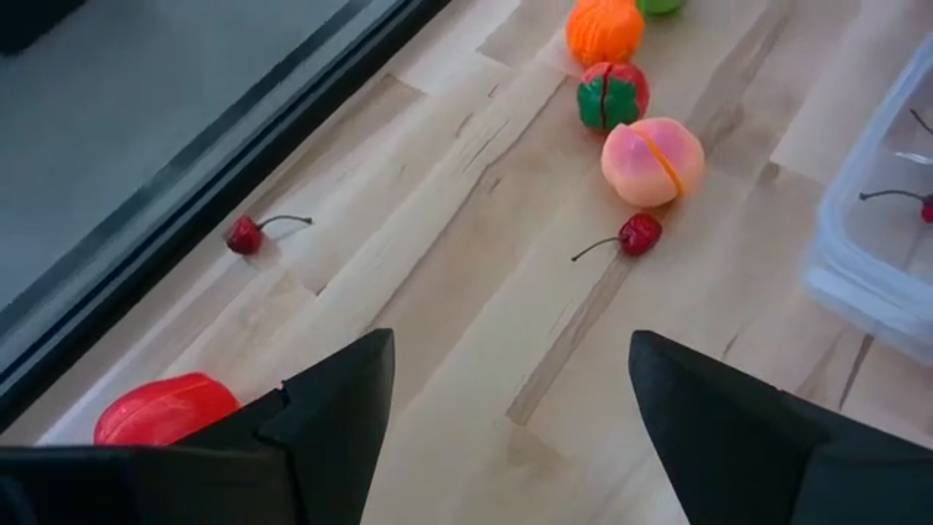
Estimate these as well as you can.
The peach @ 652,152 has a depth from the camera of 25.6 centimeters.
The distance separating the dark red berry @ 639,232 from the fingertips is 18.3 centimeters.
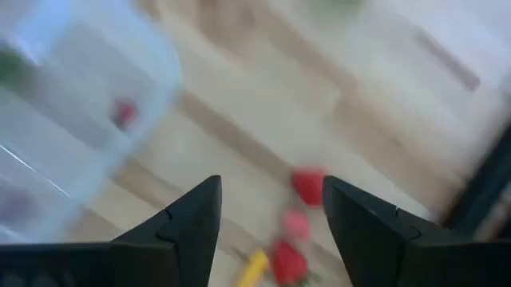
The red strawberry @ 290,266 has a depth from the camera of 21.6 centimeters.
